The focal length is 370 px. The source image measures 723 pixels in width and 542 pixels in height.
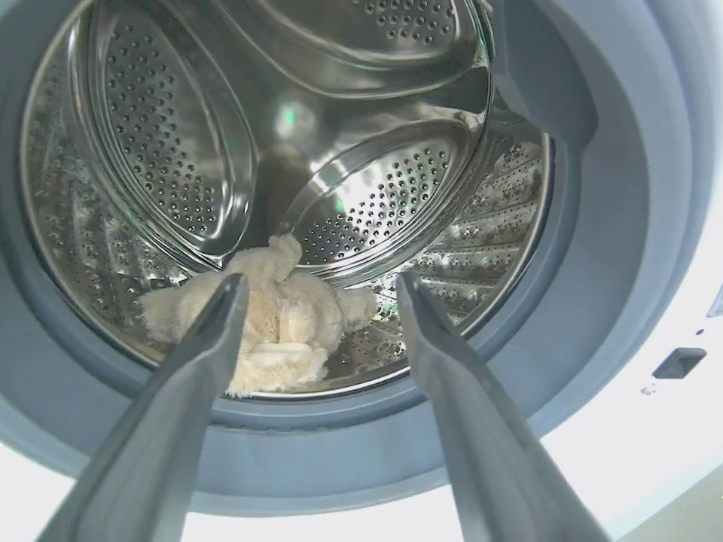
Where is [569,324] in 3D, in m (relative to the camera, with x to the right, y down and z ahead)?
(0.117, 0.031, 0.217)

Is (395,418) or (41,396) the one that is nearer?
(41,396)

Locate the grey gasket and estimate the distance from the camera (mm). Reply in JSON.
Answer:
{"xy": [609, 226], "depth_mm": 187}

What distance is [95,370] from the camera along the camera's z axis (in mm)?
203

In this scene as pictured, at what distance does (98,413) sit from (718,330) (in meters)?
0.32

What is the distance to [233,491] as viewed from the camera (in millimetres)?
225

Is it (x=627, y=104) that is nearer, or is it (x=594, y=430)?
(x=627, y=104)

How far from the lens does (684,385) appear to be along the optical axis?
0.20 meters

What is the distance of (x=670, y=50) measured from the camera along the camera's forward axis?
10.5 centimetres

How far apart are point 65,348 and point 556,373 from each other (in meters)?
0.28

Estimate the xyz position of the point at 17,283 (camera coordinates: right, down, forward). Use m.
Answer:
(-0.171, 0.007, 0.165)

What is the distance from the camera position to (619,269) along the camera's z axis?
0.18 m

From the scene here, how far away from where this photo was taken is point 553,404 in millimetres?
218

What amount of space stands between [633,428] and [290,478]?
0.21 metres

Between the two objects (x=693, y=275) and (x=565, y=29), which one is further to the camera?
(x=693, y=275)

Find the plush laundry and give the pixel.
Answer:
(285, 323)

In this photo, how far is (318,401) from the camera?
0.30m

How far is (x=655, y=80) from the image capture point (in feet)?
0.37

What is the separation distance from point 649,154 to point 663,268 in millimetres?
54
